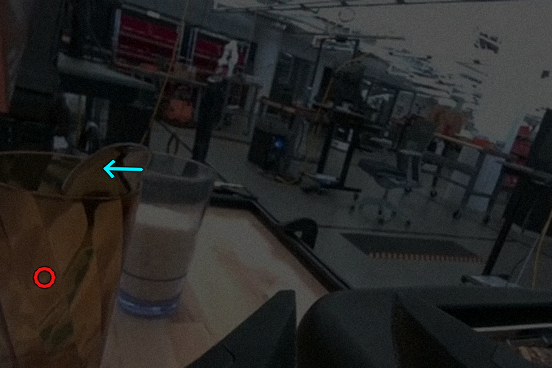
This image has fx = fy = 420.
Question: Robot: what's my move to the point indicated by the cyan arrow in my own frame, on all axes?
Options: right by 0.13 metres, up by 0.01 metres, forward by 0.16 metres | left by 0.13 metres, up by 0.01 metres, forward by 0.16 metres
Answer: left by 0.13 metres, up by 0.01 metres, forward by 0.16 metres

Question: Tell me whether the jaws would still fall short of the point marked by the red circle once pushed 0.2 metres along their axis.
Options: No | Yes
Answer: No

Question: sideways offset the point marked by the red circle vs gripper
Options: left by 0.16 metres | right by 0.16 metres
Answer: left by 0.16 metres

